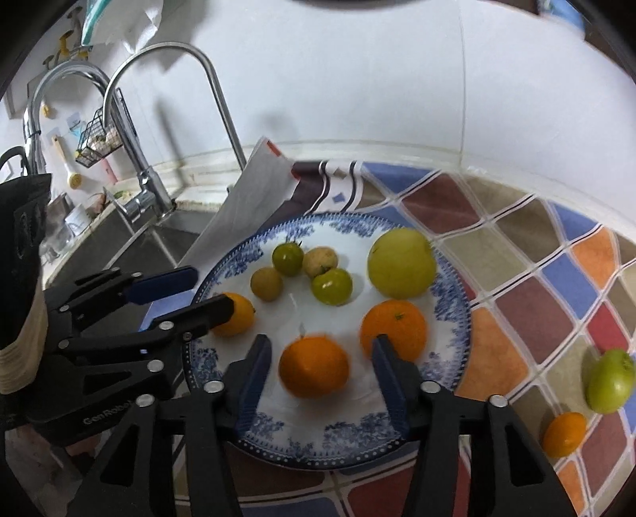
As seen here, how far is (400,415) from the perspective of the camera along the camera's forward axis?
0.234ft

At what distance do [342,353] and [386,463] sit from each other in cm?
7.3

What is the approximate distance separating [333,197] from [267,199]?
0.260 feet

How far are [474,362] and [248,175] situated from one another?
266 mm

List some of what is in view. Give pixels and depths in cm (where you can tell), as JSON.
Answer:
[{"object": "patterned multicolour cloth", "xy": [536, 259]}, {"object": "blue-and-white plate", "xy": [453, 314], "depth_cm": 15.0}, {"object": "white board", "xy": [254, 199], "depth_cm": 25.4}, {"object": "green fruit", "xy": [610, 380]}, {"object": "large yellow-green fruit", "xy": [401, 265], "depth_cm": 15.1}, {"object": "small orange", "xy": [564, 434]}]

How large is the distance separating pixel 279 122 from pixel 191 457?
13.61 inches

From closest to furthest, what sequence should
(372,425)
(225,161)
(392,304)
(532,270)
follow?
(372,425) → (392,304) → (532,270) → (225,161)

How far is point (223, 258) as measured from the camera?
0.225 m

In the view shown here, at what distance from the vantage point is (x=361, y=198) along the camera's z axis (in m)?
0.275

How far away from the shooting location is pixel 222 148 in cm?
35.5

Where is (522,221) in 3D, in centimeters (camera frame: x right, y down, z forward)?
(21.1, -5.5, 19.0)

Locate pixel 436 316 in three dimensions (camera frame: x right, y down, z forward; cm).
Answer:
(7.9, 3.0, 15.4)

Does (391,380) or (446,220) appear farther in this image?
(446,220)

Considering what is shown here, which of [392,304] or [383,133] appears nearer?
[392,304]

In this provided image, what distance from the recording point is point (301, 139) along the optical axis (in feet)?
0.947

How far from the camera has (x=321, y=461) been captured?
103 mm

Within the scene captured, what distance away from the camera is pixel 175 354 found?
9.6 centimetres

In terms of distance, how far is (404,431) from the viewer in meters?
0.065
